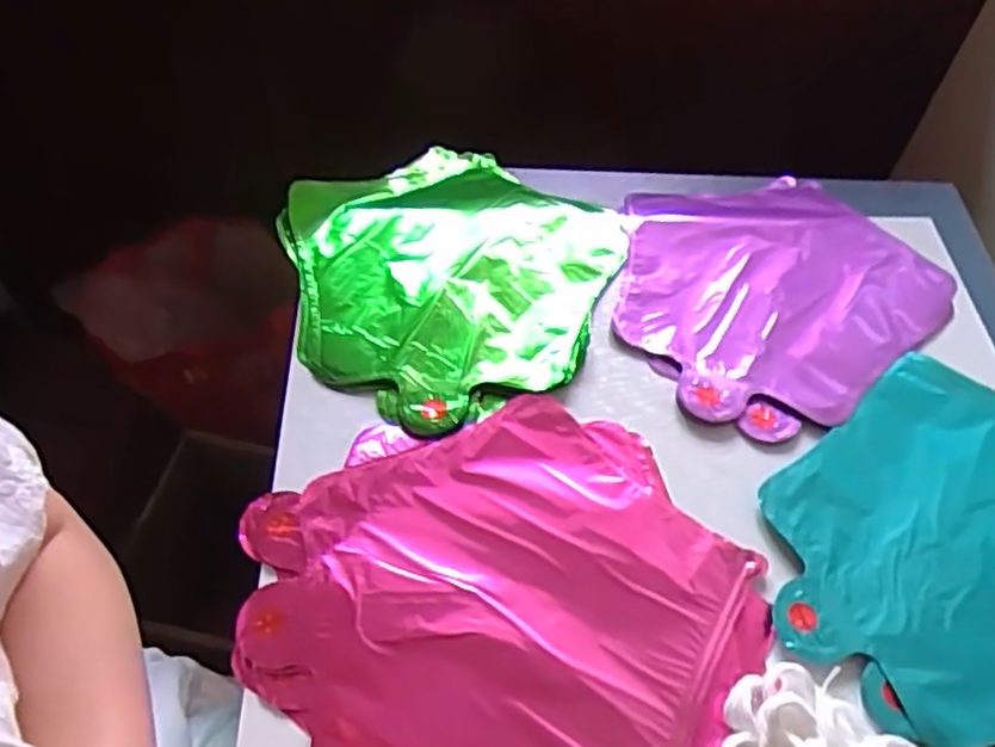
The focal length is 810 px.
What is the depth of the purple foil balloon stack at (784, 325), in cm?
58.4
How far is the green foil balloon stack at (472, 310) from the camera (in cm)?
57.4
